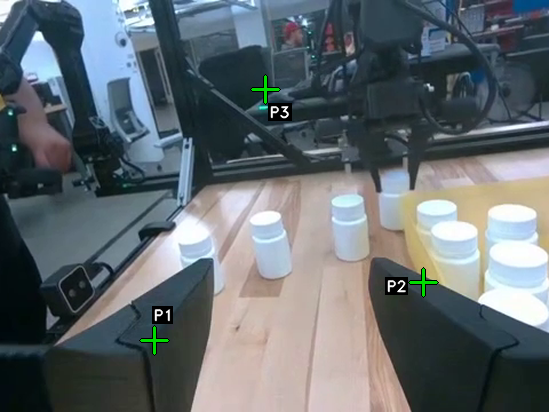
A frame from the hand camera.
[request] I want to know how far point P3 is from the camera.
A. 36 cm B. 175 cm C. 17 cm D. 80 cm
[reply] B.
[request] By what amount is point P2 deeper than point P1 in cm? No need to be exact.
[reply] 3 cm
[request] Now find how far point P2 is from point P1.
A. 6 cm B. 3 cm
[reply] A.
